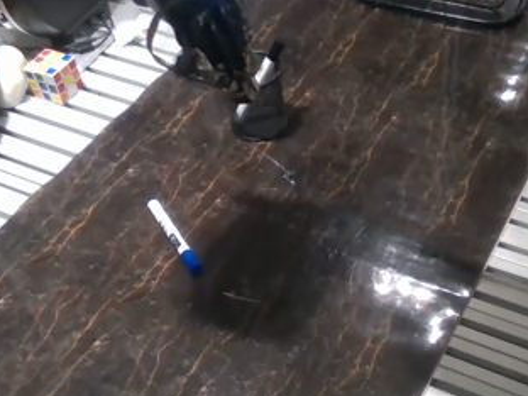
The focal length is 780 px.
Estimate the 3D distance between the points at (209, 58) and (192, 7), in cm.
7.4
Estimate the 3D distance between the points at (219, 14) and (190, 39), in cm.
4.8
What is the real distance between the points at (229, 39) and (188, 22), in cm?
6.1
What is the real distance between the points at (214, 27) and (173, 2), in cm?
5.4
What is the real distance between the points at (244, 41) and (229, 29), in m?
0.035
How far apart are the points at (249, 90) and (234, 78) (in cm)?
3.6
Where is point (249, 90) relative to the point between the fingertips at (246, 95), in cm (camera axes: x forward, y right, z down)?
-0.1, 0.4, -0.5
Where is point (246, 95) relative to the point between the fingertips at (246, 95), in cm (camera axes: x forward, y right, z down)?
-1.8, 0.2, 0.4
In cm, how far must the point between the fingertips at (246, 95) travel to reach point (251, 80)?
1.9
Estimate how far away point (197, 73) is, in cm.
75.1
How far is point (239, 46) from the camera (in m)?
0.812
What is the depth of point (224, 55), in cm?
78.1
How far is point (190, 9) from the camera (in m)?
0.724
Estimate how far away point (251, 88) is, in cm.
84.4
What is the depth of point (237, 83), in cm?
81.9
